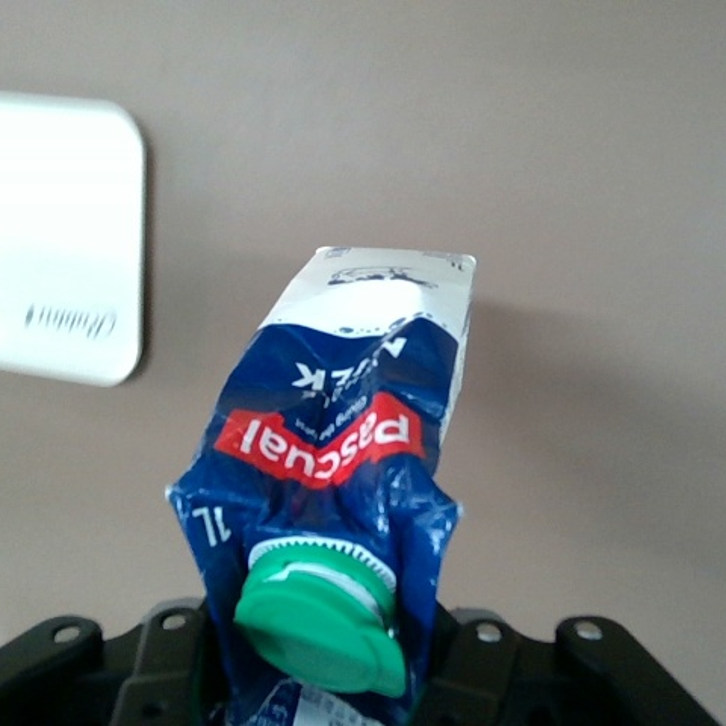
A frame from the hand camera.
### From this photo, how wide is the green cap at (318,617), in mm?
Around 30 millimetres.

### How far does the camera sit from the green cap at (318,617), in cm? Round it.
Around 11 centimetres.

